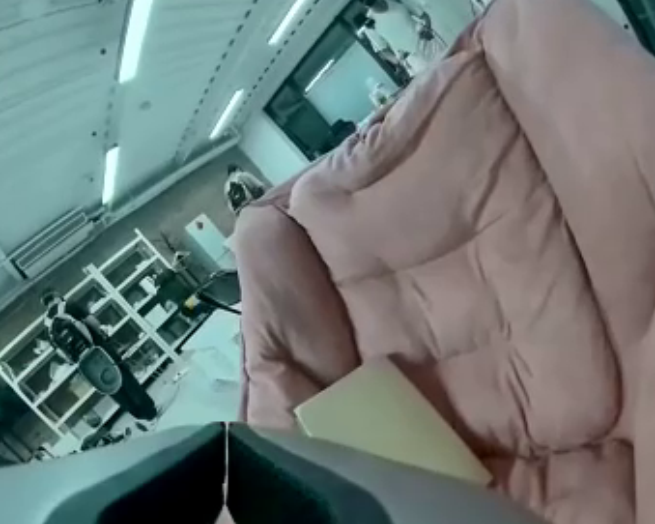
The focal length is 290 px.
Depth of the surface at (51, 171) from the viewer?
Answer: 241.8 cm
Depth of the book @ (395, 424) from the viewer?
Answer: 38.2 cm
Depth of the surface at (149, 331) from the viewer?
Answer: 372.4 cm
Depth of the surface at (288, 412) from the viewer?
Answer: 39.8 cm
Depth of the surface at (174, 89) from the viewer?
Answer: 348.7 cm
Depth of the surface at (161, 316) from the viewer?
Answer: 392.0 cm
